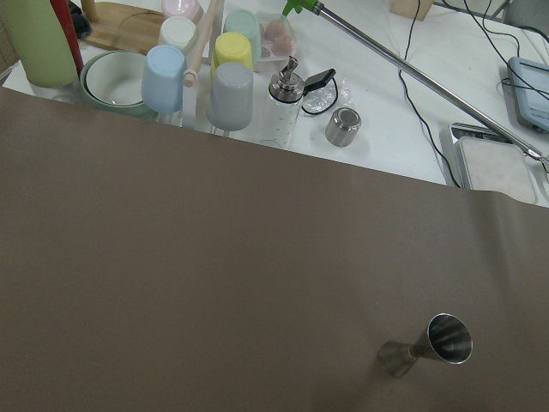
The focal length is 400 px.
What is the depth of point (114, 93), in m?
0.705
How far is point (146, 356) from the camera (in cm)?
43.1
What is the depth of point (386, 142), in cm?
80.1
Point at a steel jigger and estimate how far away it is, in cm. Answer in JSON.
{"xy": [444, 341], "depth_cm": 41.6}
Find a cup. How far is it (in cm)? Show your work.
Position in the image: (229, 106)
Edge pixels: (226, 130), (239, 62)
Apparent size = sqrt((239 - 226)^2 + (130 - 62)^2) = 69 px
Physical size ≈ 10.3 cm
Depth = focal length * physical size / apparent size = 400 * 10.3 / 69 = 59.7 cm
